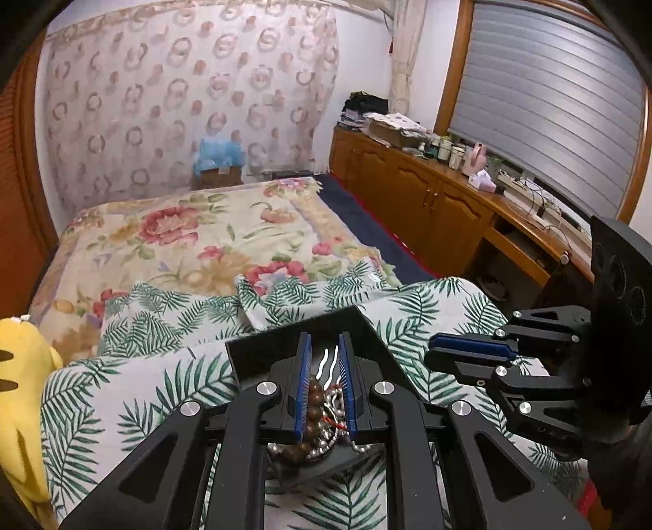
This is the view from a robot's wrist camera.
the spot at <435, 250> z-depth = 5 feet.
Distance (the spot at <340, 66>, the spot at <484, 198>) = 5 feet.
depth reading for the spot at <340, 66> = 5 feet.
the spot at <484, 198> distance from viewpoint = 3 feet.
the spot at <278, 383>-the spot at <401, 88> closer to camera = The spot at <278, 383>.
farther one between the spot at <344, 88> and the spot at <352, 197> = The spot at <344, 88>.
the spot at <278, 383> → the spot at <401, 88> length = 7 feet.
